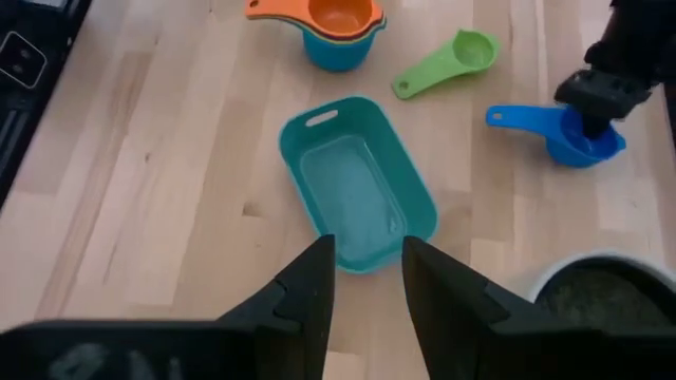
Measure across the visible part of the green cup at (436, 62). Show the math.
True size ~ 12.6 cm
Edge pixels: (396, 78), (496, 41)
Size in pixels = sqrt((496 - 396)**2 + (78 - 41)**2) = 107 px
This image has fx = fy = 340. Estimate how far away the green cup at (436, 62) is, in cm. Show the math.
Distance = focal length * true size / size in pixels = 340 * 12.6 / 107 = 40.0 cm
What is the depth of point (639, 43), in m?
0.272
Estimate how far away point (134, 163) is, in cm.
34.3
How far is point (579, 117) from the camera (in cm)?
32.5
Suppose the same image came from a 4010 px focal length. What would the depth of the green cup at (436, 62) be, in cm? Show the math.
Distance = focal length * true size / size in pixels = 4010 * 12.6 / 107 = 472.2 cm
